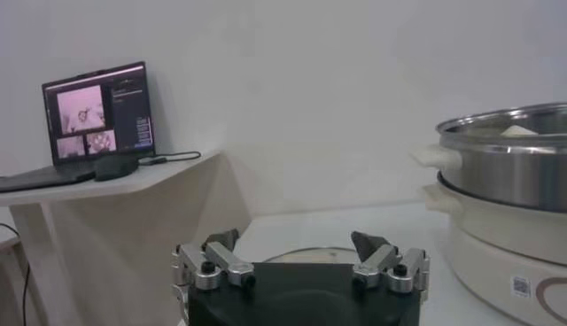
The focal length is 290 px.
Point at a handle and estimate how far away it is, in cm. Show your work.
Pixel: (434, 156)
Edge pixels: (412, 152), (462, 161)
Span in pixels = sqrt((462 - 412)**2 + (161 - 152)**2) = 51 px
Physical span ~ 6.3 cm
Depth = focal length * physical span / span in pixels = 290 * 6.3 / 51 = 35.8 cm
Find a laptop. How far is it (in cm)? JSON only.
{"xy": [97, 102], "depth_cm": 82.1}
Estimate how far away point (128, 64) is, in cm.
81.2
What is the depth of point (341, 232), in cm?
62.8
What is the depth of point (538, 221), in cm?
29.1
